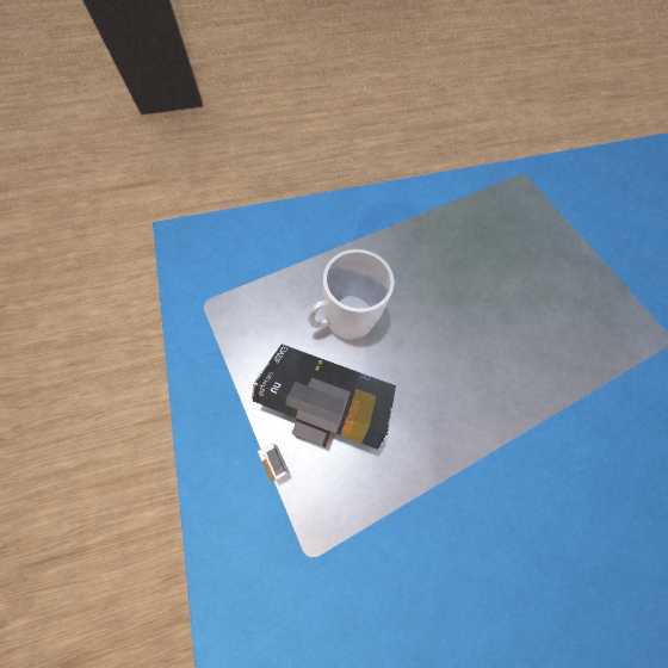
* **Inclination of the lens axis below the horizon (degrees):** 69
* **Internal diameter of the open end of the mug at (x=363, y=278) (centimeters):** 8.1
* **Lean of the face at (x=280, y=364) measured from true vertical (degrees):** 56
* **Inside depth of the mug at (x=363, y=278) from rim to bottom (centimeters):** 11.2
